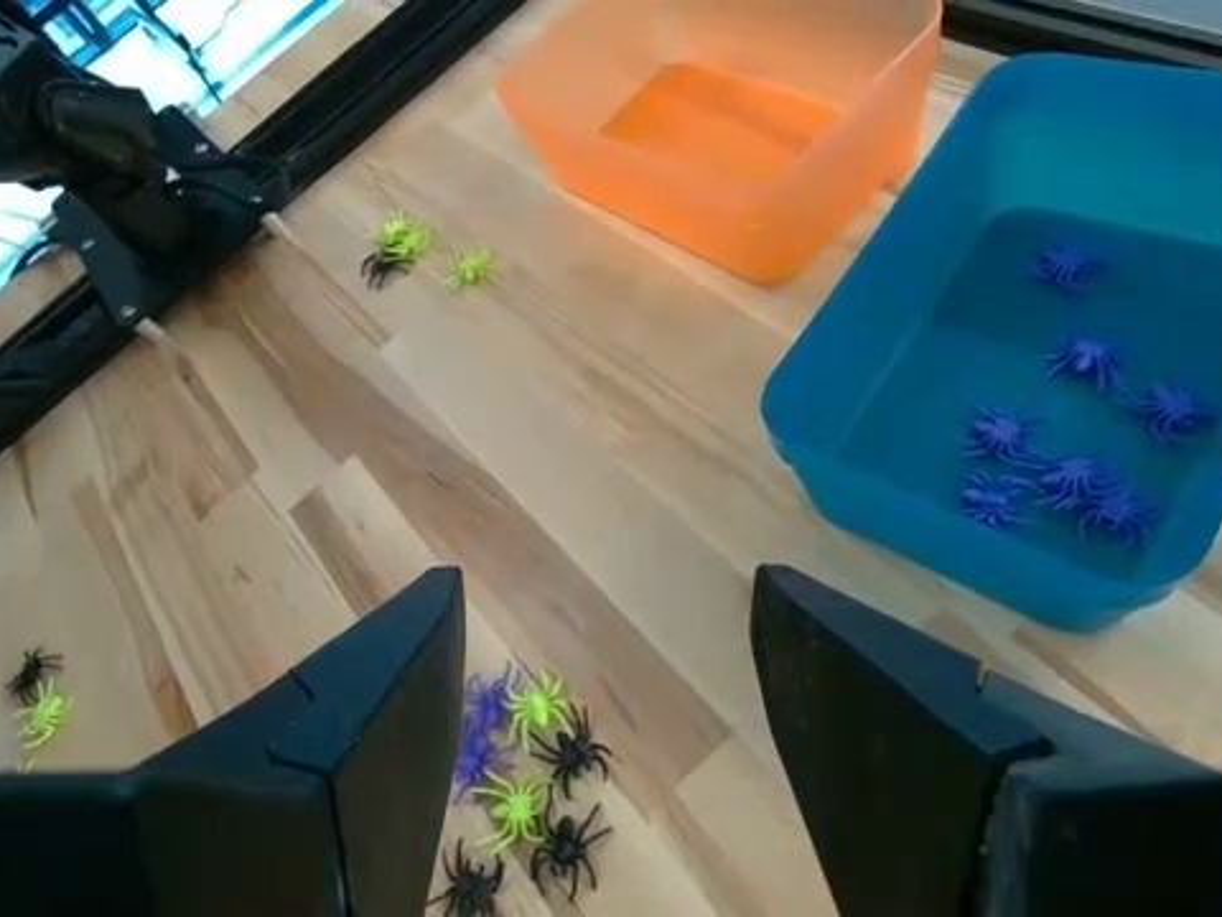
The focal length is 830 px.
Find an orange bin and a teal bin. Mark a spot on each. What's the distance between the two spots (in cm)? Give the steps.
Orange bin: pixel (716, 113), depth ≈ 45.5 cm
Teal bin: pixel (1113, 217), depth ≈ 33.0 cm
Offset across the image ≈ 16.4 cm
Depth offset = 45.5 − 33.0 = 12.5 cm
Distance = √(offset across the image² + depth offset²) = √(16.4² + 12.5²) = 20.6 cm
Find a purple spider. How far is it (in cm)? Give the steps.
Location: (1169, 406)
Edges: (1150, 388), (1191, 433)
Apparent span = √((1191 − 1150)² + (433 − 388)²) = 61 px
True span ≈ 2.0 cm
Distance = focal length × true span ÷ apparent span = 830 × 2.0 ÷ 61 = 27.2 cm
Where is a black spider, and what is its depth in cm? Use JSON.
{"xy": [563, 849], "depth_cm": 29.3}
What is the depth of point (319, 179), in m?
0.568
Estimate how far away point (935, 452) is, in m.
0.314
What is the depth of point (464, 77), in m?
0.566
